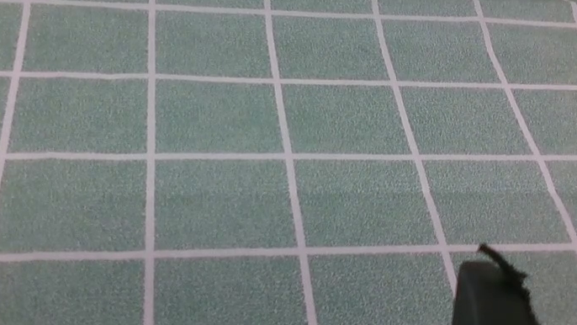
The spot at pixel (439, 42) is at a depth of 12.5 in.
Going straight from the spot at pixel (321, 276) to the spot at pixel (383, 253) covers 0.9 in.
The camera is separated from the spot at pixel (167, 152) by 10.1 in.
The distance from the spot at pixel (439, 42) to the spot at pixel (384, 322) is 5.3 in.
